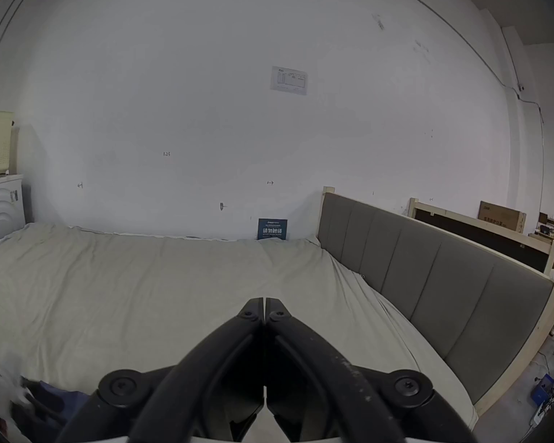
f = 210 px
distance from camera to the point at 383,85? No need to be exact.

That's 117 cm.

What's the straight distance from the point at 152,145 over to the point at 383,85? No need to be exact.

About 162 cm.

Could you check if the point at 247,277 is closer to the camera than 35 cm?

no

